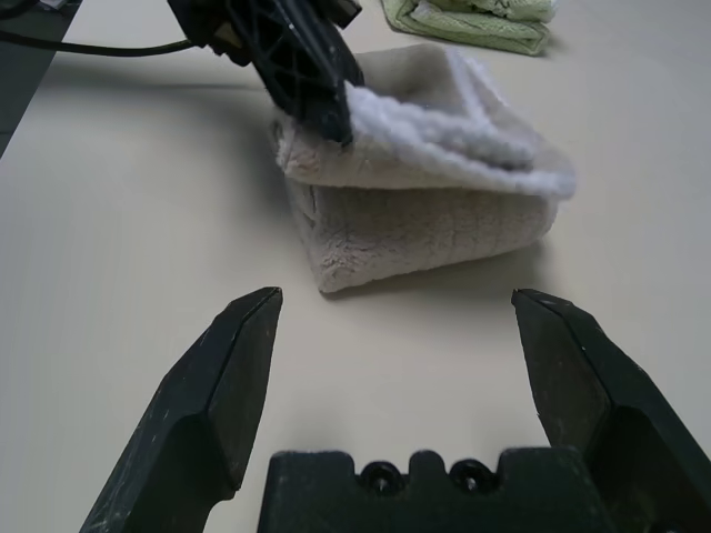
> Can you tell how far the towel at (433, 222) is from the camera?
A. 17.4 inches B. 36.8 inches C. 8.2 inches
C
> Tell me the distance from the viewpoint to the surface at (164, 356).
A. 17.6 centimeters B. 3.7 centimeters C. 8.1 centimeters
A
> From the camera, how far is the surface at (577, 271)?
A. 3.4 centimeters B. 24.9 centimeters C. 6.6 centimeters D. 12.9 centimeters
B
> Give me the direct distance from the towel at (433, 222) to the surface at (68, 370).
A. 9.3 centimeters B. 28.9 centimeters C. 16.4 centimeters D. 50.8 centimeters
C
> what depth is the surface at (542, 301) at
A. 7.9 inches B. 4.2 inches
B
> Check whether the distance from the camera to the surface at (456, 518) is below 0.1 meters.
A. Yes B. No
A
